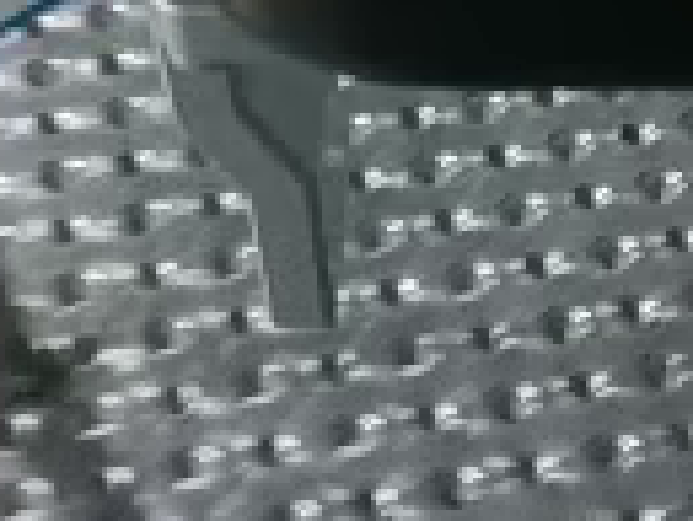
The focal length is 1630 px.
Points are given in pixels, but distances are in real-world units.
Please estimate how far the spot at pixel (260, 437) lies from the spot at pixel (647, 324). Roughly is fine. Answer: 3 inches
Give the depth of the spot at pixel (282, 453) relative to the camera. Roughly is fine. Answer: 11 inches
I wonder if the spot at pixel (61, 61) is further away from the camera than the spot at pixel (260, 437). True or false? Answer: True
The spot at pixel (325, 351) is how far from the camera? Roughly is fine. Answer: 12 inches
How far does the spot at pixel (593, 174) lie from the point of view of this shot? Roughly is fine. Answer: 13 inches
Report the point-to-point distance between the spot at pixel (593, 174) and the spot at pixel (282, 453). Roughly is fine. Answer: 3 inches
